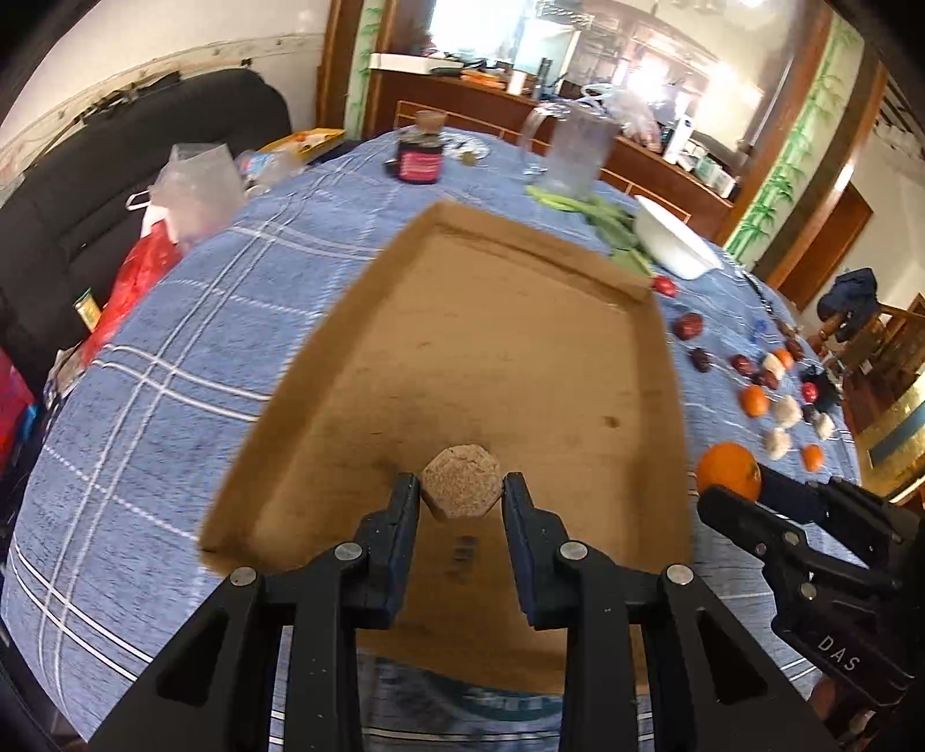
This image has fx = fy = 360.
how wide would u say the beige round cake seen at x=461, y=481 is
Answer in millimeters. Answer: about 27 millimeters
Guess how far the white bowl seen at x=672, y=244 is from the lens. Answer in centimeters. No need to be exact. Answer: about 35 centimeters
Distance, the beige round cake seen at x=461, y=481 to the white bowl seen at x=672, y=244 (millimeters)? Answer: about 402 millimeters
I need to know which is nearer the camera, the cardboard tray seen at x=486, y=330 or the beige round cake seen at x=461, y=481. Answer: the beige round cake
